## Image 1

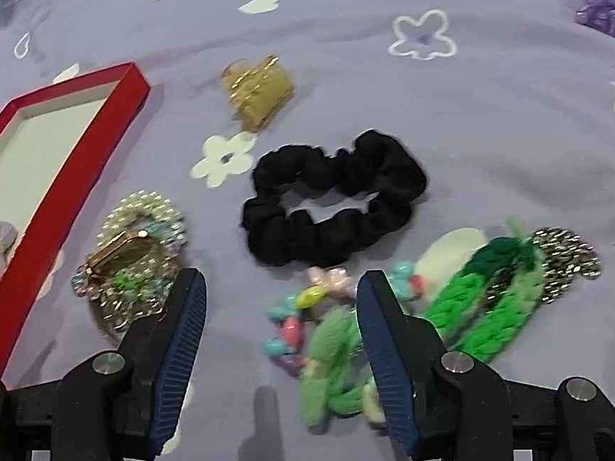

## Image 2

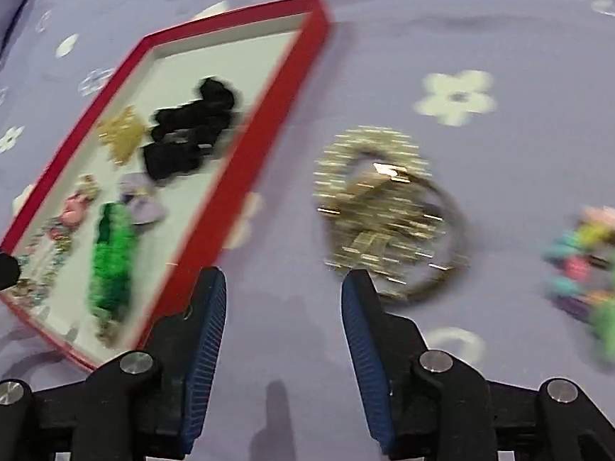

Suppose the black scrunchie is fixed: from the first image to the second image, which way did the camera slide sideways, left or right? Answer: right
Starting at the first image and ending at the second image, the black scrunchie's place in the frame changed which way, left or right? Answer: left
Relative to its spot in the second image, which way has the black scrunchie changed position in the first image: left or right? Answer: right
